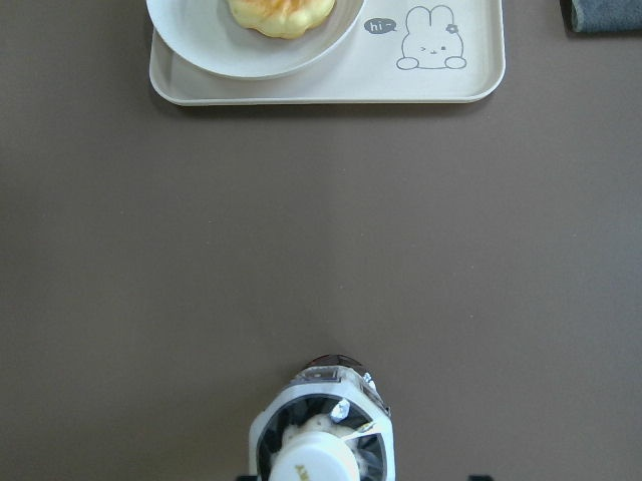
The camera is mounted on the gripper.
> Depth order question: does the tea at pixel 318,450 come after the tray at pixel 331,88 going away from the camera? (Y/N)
N.
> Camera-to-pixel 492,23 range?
Roughly 16.1 in.
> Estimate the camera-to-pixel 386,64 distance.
Roughly 16.0 in.
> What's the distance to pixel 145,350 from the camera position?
Roughly 14.7 in.
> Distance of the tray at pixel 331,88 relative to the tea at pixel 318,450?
Roughly 12.7 in.
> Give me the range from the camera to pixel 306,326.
Roughly 14.5 in.
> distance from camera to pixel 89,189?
Roughly 15.9 in.
